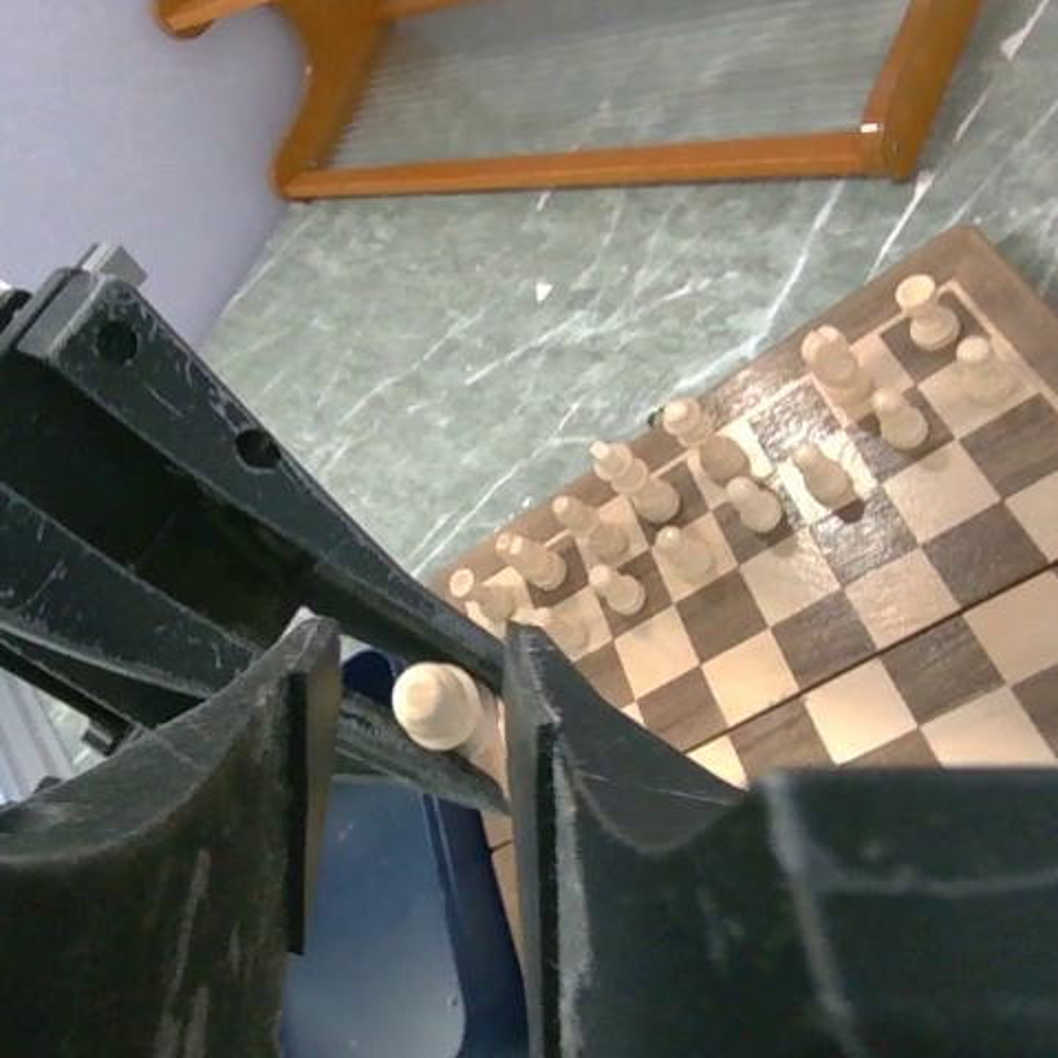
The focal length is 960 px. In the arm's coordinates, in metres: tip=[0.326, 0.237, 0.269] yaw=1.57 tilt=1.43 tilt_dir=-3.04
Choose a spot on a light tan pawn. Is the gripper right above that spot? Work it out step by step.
Light tan pawn: at (918, 296)
Spot straight below the gripper: (890, 885)
Error right in the image ≈ 0.067 m
Error up in the image ≈ 0.189 m
Image right, in the arm's axes = (cos(yaw), sin(yaw)) = (cos(1.57), sin(1.57)) = (0.001, 1.000)
Image up, in the arm's axes = (-sin(yaw), cos(yaw)) = (-1.000, 0.001)
Move = error right × image right + error up × image up = 0.067 × (0.001, 1.000) + 0.189 × (-1.000, 0.001) = (-0.189, 0.067) m
Target = tip + move = (0.326, 0.237) + (-0.189, 0.067) = (0.137, 0.304) m
Distance to move = √((-0.189)² + 0.067²) = 0.201 m
Lined up (within 0.02 m)? 0.201 ≥ 0.02, so no
